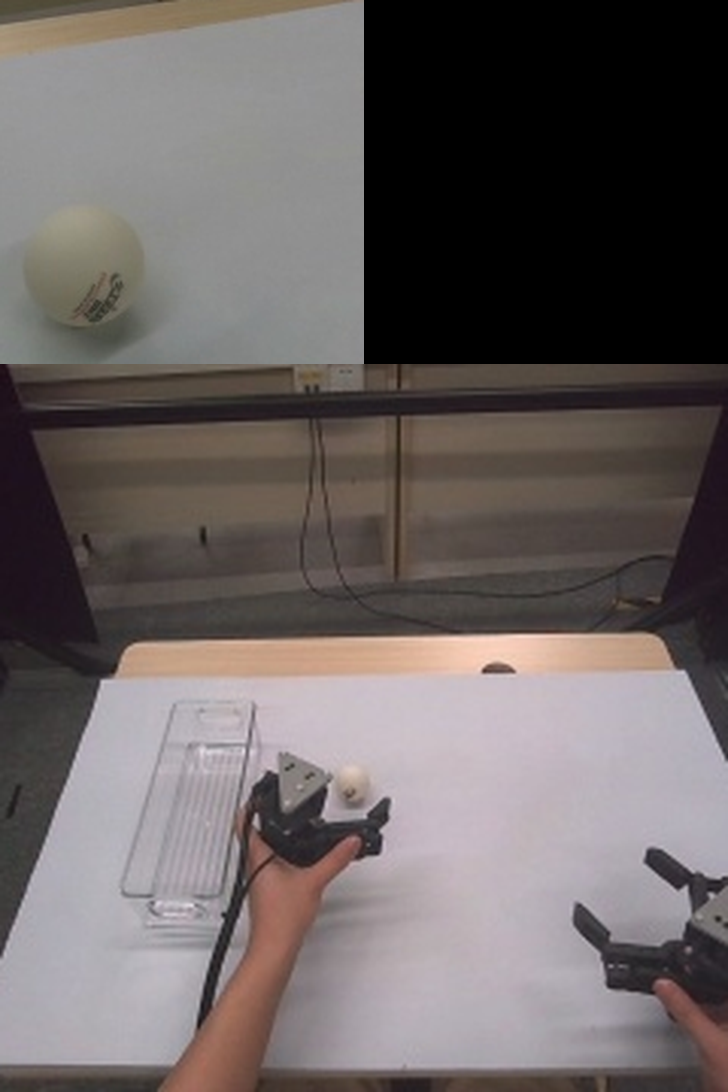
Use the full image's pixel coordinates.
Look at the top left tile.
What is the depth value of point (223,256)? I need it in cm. ~19.8 cm
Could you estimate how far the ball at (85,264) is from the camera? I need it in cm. ~14.2 cm
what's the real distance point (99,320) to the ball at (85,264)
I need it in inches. ~0.8 in
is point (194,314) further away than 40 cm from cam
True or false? false
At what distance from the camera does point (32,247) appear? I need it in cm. ~14.7 cm
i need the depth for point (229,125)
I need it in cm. ~27.3 cm
